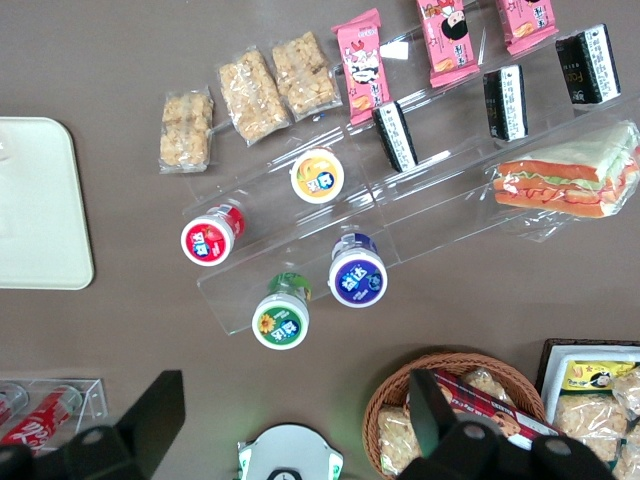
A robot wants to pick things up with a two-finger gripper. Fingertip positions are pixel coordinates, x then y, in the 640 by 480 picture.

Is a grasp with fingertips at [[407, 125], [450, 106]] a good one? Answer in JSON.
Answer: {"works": false, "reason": "finger_hits_object"}

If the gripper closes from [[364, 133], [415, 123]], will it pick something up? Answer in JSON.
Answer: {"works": true}

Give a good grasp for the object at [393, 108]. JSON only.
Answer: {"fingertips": [[371, 145], [413, 128]]}

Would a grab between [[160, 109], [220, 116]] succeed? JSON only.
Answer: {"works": true}

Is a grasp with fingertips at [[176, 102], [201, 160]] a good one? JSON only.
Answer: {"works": false, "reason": "finger_hits_object"}

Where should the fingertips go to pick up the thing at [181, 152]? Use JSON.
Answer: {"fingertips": [[159, 132], [219, 132]]}

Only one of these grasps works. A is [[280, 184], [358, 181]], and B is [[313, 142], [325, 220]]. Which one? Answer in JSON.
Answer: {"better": "A", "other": "blocked"}

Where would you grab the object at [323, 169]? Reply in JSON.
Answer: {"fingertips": [[286, 161], [351, 185]]}

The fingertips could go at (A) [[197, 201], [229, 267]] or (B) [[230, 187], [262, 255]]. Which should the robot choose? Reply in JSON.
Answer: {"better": "A", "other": "slips"}

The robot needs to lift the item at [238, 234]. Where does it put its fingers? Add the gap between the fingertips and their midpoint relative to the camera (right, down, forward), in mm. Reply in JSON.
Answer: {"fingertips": [[191, 211], [236, 258]], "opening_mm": 76, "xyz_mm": [-128, -6, 450]}

